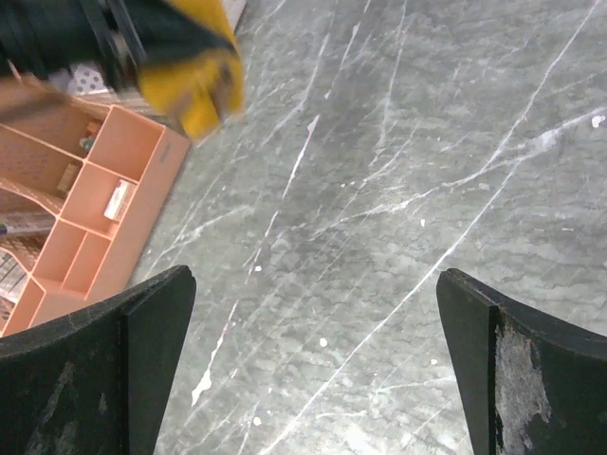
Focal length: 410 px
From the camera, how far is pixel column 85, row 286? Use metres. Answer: 0.54 meters
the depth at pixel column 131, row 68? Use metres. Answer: 0.32 meters
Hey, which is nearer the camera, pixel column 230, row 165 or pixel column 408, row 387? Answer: pixel column 408, row 387
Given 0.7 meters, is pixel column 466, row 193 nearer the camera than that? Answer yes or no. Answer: yes
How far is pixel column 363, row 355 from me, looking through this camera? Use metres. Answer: 0.32 meters
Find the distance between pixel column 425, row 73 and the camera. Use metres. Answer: 0.37 meters
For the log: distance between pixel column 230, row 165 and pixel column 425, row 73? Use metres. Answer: 0.25 meters
